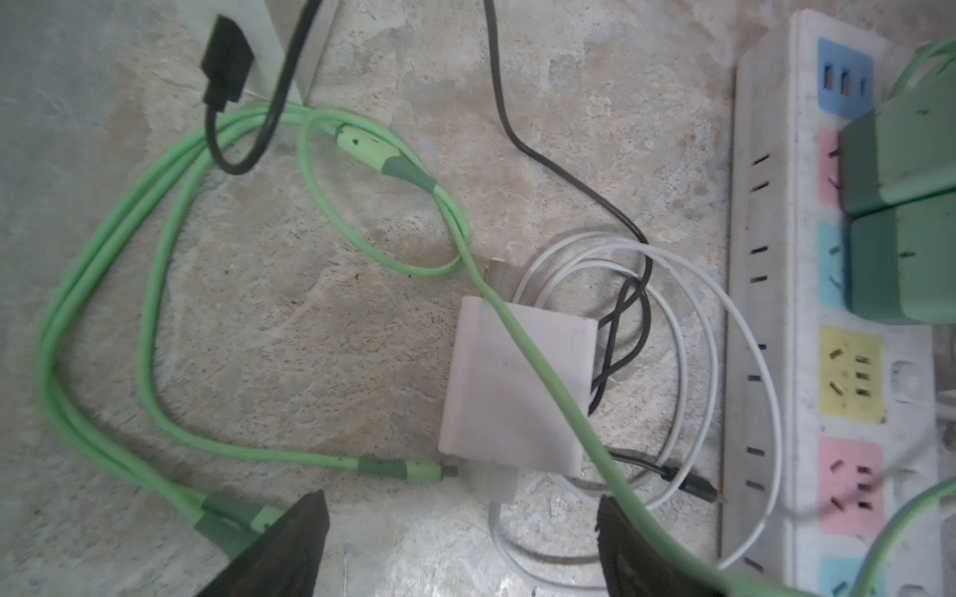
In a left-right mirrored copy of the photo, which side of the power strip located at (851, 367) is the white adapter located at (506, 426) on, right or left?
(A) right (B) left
A
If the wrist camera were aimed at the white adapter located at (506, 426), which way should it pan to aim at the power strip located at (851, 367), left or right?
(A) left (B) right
B
